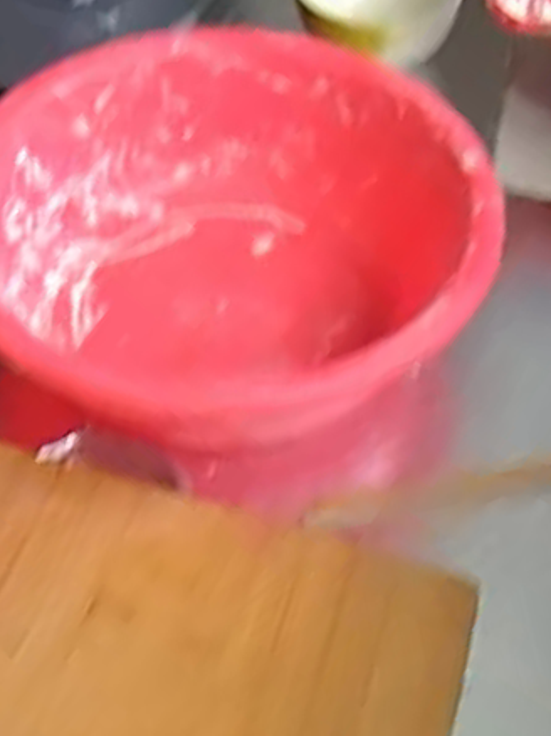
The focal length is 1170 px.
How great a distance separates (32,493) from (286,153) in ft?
0.859

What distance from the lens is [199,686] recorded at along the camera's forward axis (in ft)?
1.575

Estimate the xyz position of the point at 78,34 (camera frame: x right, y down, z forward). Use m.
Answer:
(-0.141, -0.239, 0.817)

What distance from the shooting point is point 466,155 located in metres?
0.581

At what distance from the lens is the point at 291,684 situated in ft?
1.562

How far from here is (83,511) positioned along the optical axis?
0.523 metres

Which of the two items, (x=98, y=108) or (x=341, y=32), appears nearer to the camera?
(x=98, y=108)

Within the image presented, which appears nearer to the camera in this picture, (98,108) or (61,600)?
(61,600)

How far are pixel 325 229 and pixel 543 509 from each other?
203 mm

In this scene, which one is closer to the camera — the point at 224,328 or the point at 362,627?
the point at 362,627

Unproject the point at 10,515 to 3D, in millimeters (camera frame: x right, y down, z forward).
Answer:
(-118, 65, 521)

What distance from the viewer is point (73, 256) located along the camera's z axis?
0.656 m

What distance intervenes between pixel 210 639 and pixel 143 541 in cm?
5.3

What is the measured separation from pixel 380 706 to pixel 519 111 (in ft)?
1.490

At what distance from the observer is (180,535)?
20.29 inches

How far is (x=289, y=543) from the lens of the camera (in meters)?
0.514

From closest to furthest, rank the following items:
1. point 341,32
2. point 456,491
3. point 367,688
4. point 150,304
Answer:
point 367,688
point 456,491
point 150,304
point 341,32

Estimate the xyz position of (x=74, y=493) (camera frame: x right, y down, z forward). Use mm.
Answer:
(-91, 56, 529)

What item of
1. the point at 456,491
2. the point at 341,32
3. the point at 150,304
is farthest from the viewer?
the point at 341,32

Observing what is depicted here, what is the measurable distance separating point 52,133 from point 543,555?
1.104 ft

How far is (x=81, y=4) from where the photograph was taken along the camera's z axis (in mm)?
829

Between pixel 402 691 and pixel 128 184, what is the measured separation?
0.339 m

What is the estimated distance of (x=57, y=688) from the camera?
1.579ft
